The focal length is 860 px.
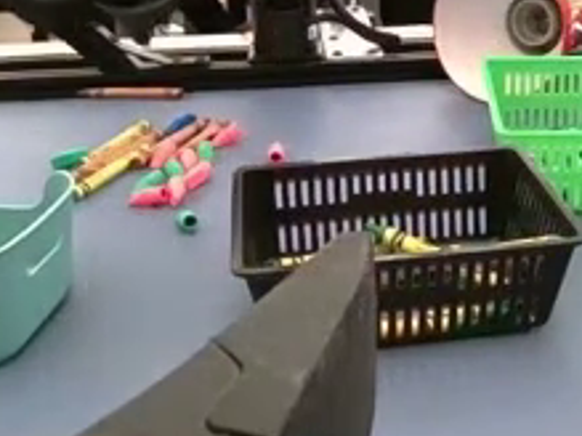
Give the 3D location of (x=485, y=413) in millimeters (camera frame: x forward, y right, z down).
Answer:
(354, 80, 80)

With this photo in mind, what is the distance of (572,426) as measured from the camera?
1.124ft

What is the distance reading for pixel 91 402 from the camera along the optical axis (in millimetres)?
382

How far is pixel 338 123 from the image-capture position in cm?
66.6

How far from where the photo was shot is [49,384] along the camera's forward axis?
1.298ft

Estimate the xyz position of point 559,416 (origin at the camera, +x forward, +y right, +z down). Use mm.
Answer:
(348, 110, 81)

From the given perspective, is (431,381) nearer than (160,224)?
Yes

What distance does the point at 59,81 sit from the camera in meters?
0.762

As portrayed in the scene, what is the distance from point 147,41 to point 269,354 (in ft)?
2.441

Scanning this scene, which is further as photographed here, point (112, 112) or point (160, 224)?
point (112, 112)

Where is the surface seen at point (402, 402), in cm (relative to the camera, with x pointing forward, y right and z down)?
(36.5, 4.8, 7.7)

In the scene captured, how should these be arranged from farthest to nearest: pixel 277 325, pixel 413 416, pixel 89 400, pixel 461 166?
pixel 461 166, pixel 89 400, pixel 413 416, pixel 277 325

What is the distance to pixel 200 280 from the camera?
466 millimetres

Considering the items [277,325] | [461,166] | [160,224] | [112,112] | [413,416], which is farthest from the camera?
[112,112]

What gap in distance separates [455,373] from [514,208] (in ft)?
0.369

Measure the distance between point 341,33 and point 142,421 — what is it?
0.791 m

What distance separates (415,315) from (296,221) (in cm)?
9.7

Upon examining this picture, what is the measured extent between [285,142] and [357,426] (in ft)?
1.809

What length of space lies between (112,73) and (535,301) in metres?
0.486

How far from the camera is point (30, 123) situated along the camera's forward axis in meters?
0.700

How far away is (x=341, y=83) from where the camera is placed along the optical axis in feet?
2.481

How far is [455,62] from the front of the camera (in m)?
0.708

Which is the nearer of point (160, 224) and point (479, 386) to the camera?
point (479, 386)
